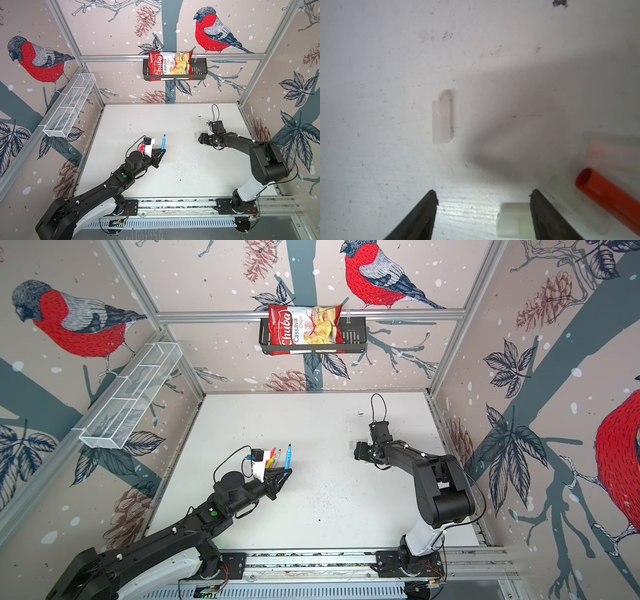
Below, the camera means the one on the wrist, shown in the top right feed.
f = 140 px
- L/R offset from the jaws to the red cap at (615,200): 8 cm to the right
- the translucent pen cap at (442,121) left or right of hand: left
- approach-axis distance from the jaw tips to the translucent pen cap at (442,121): 5 cm
